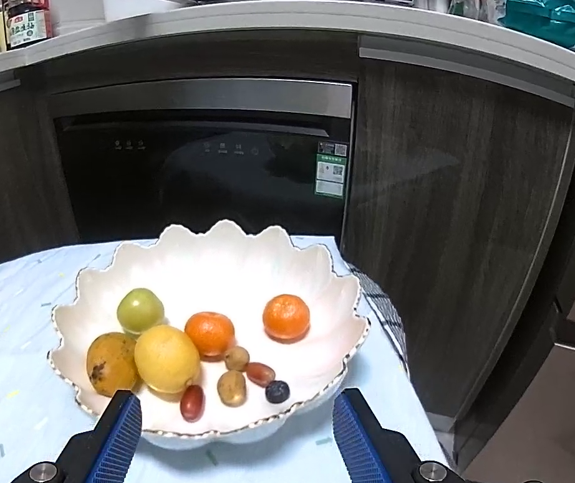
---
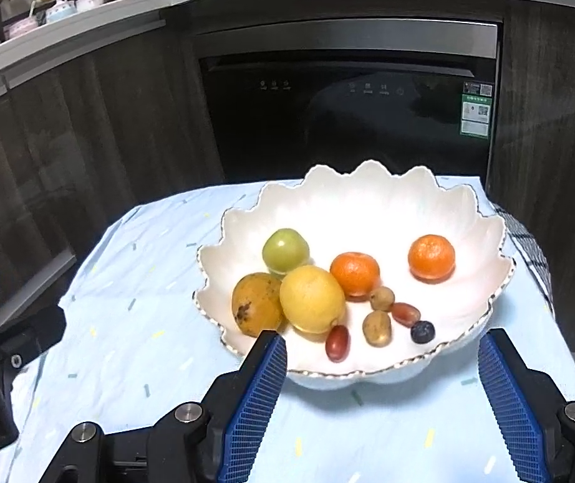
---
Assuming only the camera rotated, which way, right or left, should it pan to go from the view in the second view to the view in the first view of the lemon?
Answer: right
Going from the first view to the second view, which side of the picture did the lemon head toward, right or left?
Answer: right
